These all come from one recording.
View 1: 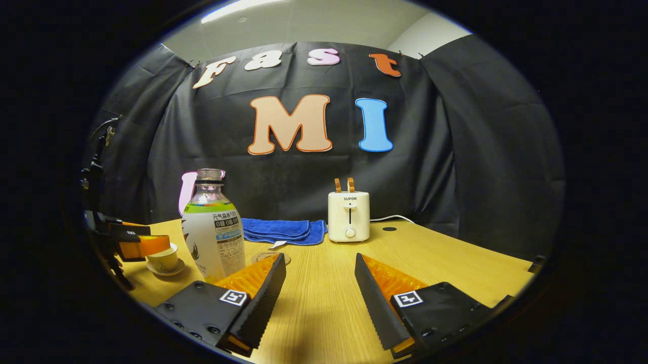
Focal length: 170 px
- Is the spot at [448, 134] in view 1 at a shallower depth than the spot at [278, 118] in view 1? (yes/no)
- no
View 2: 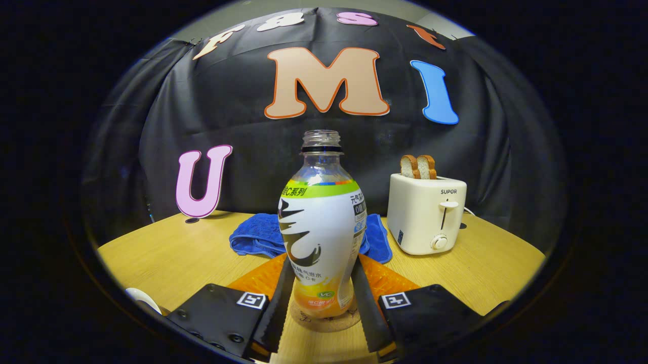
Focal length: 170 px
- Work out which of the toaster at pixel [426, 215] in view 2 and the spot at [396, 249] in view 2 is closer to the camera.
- the toaster at pixel [426, 215] in view 2
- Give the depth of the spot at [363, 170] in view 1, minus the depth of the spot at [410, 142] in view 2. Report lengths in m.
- 0.304 meters
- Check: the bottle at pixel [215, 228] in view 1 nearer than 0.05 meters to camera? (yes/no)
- no
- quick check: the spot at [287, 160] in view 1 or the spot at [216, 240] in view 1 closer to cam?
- the spot at [216, 240] in view 1
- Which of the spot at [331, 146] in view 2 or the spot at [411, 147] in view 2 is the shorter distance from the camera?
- the spot at [331, 146] in view 2
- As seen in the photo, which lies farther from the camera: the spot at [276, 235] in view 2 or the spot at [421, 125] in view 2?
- the spot at [421, 125] in view 2
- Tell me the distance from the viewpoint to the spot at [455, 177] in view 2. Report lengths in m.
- approximately 0.465 meters
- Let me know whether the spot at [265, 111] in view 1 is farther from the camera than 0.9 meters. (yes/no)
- no
